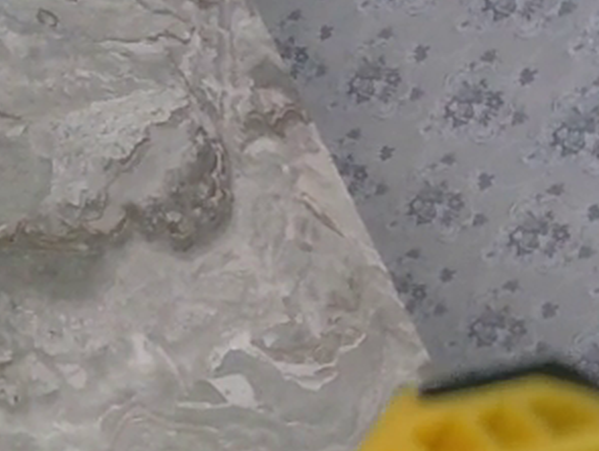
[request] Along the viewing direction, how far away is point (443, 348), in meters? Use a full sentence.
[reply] The distance between the lens and point (443, 348) is 0.709m.
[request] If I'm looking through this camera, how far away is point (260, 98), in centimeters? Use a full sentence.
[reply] The camera is separated from point (260, 98) by 59.3cm.
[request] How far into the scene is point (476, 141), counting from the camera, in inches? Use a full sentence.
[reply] Point (476, 141) sits 25.9in from the camera.
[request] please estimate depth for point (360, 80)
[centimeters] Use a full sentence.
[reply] From the lens, point (360, 80) is about 69.5cm away.
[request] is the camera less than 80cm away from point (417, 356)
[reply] Yes
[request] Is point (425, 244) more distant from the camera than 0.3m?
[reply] Yes
